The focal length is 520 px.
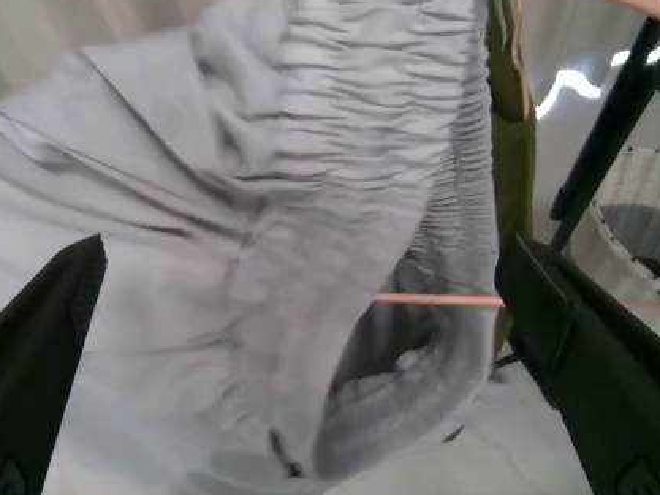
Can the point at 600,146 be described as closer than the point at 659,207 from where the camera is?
Yes

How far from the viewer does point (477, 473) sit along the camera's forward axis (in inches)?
44.55

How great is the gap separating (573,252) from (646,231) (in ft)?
0.84

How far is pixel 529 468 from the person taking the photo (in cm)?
113.2

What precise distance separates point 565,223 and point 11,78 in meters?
1.11

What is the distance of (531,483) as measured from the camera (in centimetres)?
111.7

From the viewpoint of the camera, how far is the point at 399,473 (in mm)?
1134

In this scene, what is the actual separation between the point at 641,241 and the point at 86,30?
1.23 metres

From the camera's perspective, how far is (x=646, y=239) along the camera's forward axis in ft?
3.80

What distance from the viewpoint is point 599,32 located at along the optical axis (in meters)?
1.56

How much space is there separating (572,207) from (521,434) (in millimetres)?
558

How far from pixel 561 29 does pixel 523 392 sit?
98.5cm

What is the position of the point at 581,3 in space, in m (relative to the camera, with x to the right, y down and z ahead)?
(0.647, -0.635, 1.445)

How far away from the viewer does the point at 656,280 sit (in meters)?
0.83

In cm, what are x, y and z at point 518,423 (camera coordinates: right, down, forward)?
(41.5, 39.4, 118.8)

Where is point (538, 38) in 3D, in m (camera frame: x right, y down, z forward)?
(0.563, -0.571, 1.500)

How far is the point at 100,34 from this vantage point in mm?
1007

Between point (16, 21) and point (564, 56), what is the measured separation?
4.737 feet

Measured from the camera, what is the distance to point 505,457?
114.9cm
